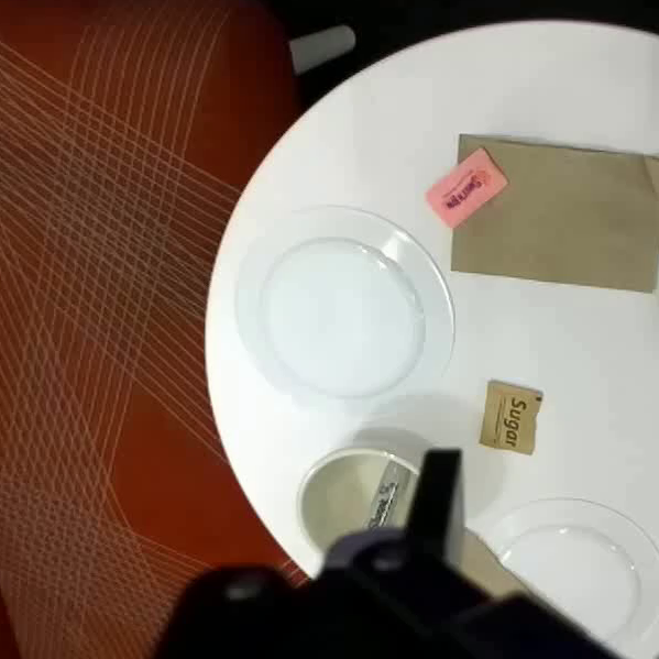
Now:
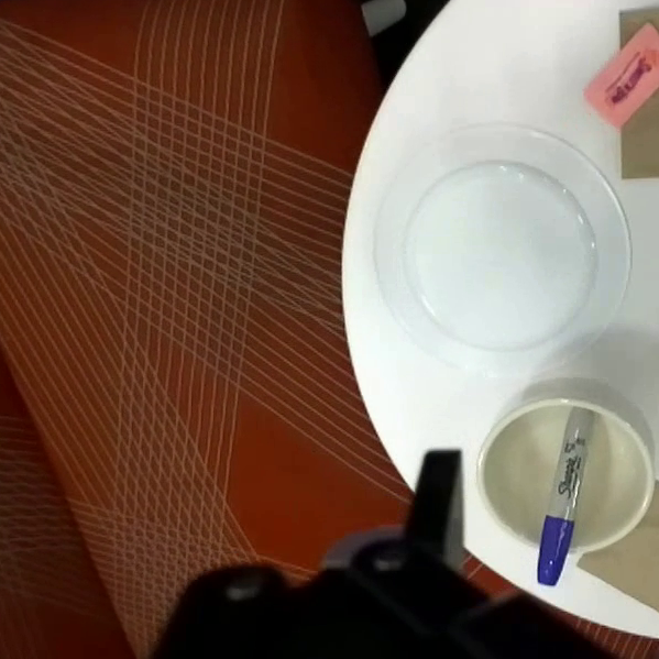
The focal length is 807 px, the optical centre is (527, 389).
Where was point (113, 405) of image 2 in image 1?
[13, 375]
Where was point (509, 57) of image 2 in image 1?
[366, 156]
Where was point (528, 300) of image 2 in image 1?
[364, 358]
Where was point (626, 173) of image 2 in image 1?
[455, 266]
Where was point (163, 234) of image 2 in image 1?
[78, 230]
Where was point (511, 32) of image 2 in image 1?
[368, 135]
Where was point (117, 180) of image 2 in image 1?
[41, 175]
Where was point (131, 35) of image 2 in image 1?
[70, 50]
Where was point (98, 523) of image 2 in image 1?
out of view
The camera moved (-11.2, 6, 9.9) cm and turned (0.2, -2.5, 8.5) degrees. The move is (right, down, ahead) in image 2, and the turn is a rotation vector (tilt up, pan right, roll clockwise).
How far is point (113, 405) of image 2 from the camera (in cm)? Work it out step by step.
In image 1: (13, 375)
Lens distortion: small
With the camera's turn undone = (13, 375) rotated by (-0.2, 2.5, -8.5) degrees = (65, 450)
Shift in x = 65 − 113 = -48 px
Pixels from centre = 65 − 527 = -462 px
Depth = (focal length × move right − pixels from centre × move ahead) ÷ shift = (807 × (-11.2) − (-462) × 9.9) ÷ (-48) = (-9038.4 − (-4573.8)) ÷ (-48) = -4464.6 ÷ (-48) = 93.0 cm
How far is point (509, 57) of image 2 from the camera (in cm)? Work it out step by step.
In image 1: (366, 156)
Lens distortion: small
With the camera's turn undone = (366, 156) rotated by (-0.2, 2.5, -8.5) degrees = (370, 185)
Shift in x = 370 − 509 = -139 px
Pixels from centre = 370 − 527 = -157 px
Depth = (focal length × move right − pixels from centre × move ahead) ÷ shift = (807 × (-11.2) − (-157) × 9.9) ÷ (-139) = (-9038.4 − (-1554.3)) ÷ (-139) = -7484.1 ÷ (-139) = 53.8 cm
